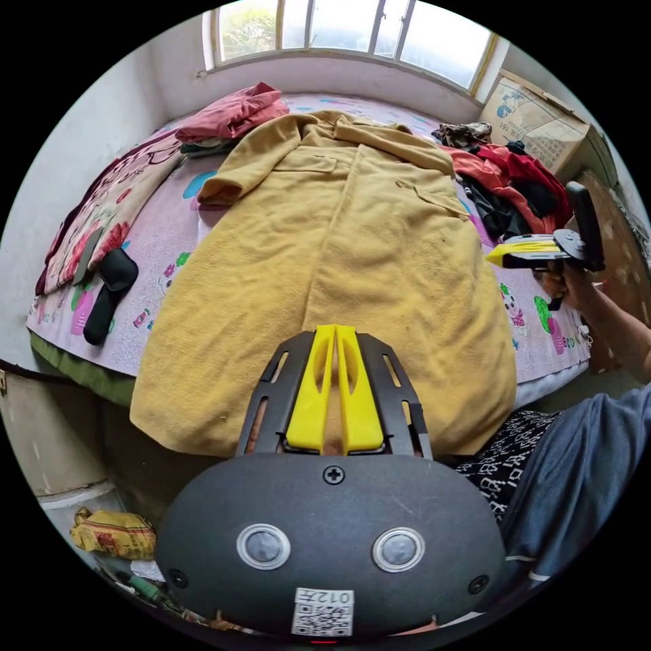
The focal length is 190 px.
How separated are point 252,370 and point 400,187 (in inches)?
17.46

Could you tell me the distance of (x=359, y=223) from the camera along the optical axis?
27.0cm

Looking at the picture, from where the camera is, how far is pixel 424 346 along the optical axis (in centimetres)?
22.7

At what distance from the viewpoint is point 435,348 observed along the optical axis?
0.227 meters

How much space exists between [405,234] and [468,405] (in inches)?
11.30

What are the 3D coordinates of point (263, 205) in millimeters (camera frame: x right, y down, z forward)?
(-116, -221, 286)

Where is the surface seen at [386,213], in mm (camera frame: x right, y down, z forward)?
(101, -201, 285)

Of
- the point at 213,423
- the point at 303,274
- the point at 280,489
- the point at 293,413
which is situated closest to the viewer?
the point at 280,489

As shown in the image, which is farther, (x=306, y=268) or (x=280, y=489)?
(x=306, y=268)

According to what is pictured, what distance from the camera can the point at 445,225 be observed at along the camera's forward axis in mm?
304

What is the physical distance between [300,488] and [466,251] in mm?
411

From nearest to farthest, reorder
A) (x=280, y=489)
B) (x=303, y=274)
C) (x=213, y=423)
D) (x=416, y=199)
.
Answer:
(x=280, y=489)
(x=213, y=423)
(x=303, y=274)
(x=416, y=199)

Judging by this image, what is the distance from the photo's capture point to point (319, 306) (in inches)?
8.60

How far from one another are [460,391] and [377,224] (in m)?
0.280

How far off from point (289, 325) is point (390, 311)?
0.127m

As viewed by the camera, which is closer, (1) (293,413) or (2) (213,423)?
(1) (293,413)

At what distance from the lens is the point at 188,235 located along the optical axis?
0.917 feet

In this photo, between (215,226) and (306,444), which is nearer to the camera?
(306,444)

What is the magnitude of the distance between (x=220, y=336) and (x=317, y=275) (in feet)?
0.454

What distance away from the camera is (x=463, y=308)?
0.810 feet

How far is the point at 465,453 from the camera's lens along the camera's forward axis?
0.221 metres

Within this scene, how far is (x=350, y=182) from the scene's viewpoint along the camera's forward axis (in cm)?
30.3

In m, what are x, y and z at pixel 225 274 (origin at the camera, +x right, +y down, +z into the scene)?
(-0.145, -0.077, 0.238)
